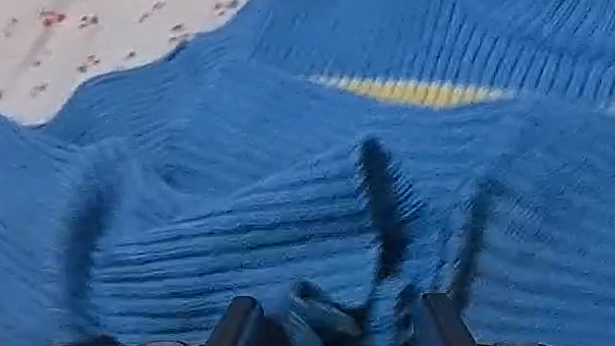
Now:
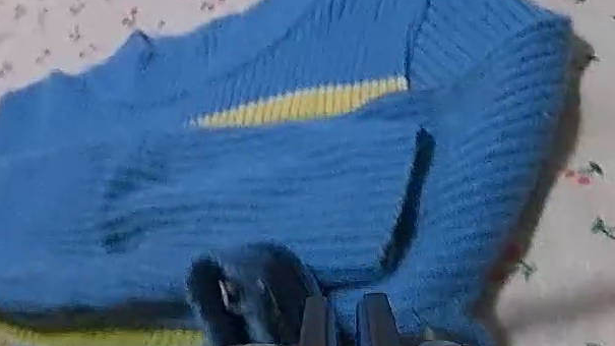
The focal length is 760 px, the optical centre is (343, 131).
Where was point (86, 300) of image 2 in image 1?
out of view
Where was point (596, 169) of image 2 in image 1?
out of view
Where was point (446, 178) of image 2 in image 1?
out of view
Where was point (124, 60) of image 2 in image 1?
out of view
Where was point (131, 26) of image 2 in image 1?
out of view
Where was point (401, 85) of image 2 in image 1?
out of view
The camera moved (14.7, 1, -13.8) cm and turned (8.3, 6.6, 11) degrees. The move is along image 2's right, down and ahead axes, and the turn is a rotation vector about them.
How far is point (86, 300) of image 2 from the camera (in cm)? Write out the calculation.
Match in image 1: out of view, so can't triangulate
Estimated depth ≈ 28.3 cm
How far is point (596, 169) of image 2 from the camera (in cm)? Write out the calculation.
Match in image 1: out of view, so can't triangulate
Estimated depth ≈ 24.0 cm
